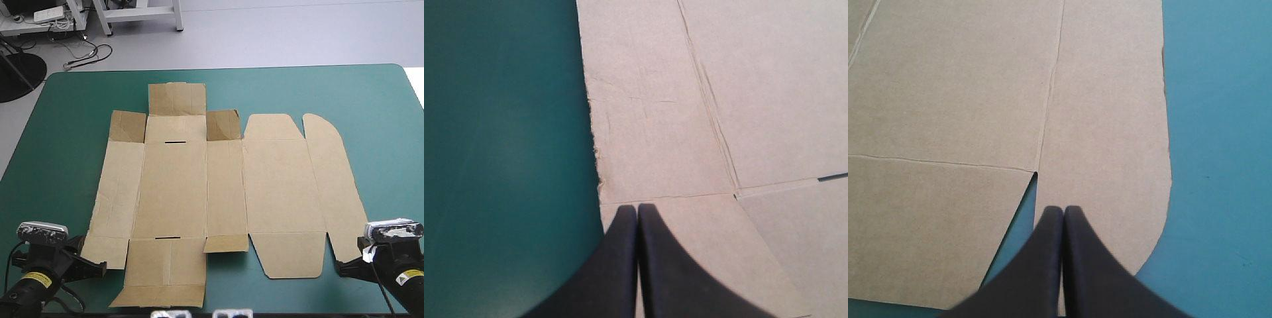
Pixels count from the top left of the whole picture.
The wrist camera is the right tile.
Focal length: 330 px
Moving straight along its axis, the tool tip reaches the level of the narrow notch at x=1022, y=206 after 9.8 centimetres.
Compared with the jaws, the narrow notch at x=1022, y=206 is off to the left.
